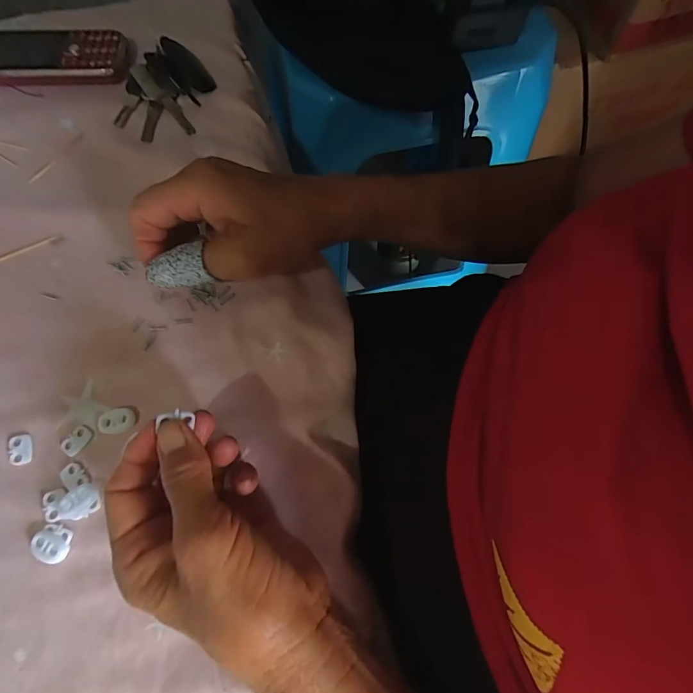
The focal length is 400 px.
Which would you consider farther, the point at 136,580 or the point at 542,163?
the point at 542,163

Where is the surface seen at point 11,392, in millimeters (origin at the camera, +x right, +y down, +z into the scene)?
(-221, 31, 264)

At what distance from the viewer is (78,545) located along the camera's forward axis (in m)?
0.236

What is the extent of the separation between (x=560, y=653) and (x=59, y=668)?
0.252 m

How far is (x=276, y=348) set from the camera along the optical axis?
277mm

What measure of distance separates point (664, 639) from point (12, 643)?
12.03 inches

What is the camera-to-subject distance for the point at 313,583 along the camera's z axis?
18.8 cm

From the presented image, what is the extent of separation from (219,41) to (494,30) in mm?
260

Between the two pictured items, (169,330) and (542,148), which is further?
(542,148)

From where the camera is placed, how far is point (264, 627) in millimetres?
159

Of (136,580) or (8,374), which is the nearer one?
(136,580)

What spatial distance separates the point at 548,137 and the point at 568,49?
146mm

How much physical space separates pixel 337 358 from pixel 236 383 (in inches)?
2.77

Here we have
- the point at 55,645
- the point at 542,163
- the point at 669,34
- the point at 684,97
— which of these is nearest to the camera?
the point at 55,645

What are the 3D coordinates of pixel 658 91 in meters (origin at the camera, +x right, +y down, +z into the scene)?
(0.489, -0.399, 0.626)

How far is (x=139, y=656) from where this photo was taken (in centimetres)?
21.7

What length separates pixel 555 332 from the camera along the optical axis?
7.11 inches

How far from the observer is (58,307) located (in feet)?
0.937

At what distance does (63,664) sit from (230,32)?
0.496 m

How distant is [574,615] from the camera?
0.129 meters

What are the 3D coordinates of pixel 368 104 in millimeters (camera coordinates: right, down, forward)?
(21, -230, 381)

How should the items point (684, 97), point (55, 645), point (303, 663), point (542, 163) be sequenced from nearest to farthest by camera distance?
point (303, 663) → point (55, 645) → point (542, 163) → point (684, 97)

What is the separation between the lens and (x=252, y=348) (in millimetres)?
277
